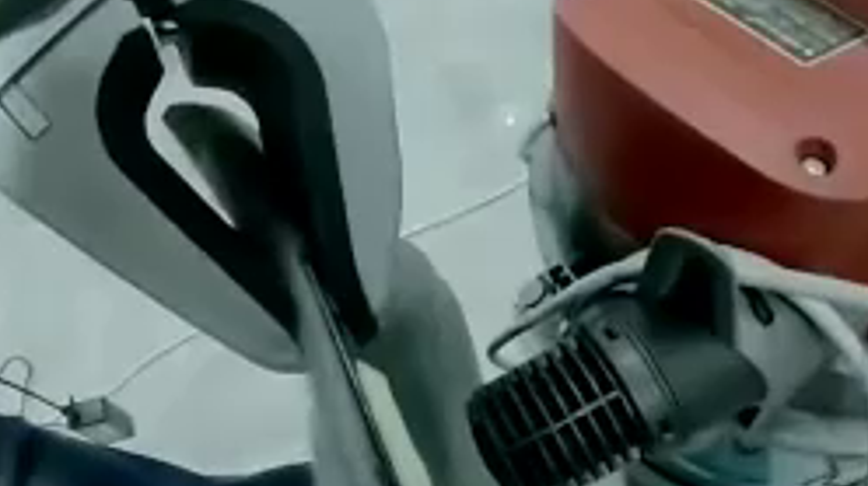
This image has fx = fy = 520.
grip width for the ribbed black port at x=554, y=424 (centimetres):
5.0
